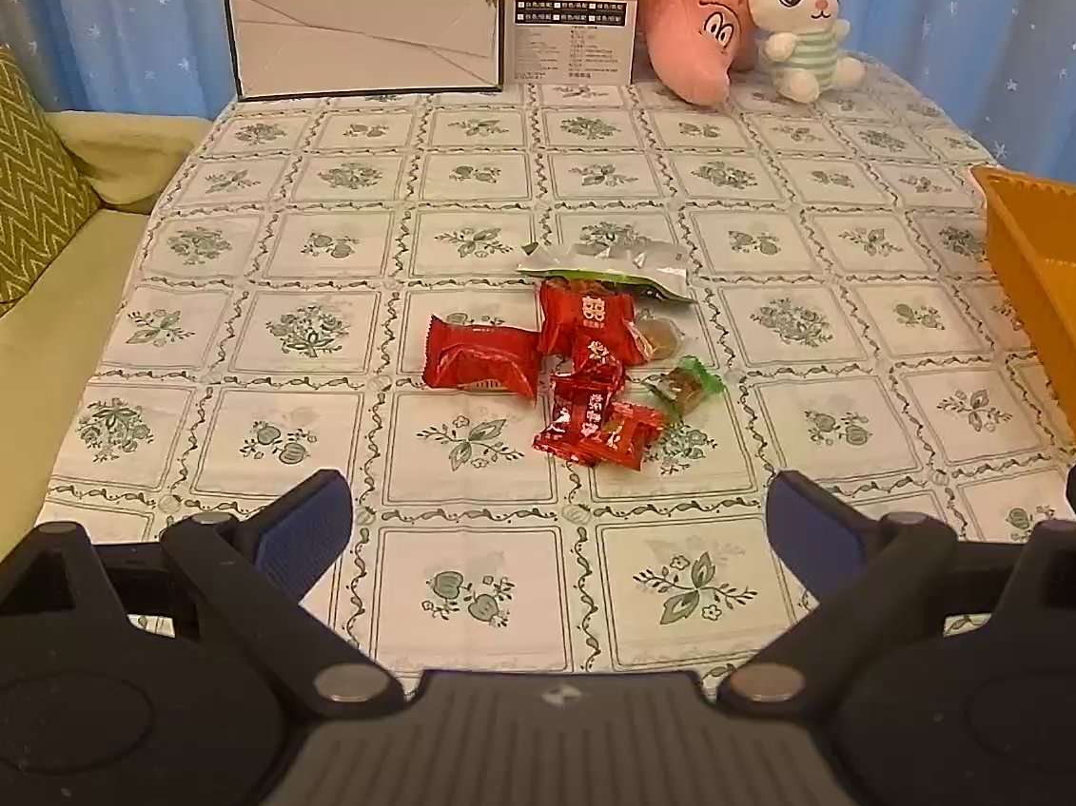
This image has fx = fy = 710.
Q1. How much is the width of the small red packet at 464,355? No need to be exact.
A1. about 0.03 meters

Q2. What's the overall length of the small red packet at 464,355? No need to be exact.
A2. about 0.06 meters

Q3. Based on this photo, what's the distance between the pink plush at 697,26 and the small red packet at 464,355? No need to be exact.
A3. about 0.47 meters

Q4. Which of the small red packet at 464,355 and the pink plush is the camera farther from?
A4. the pink plush

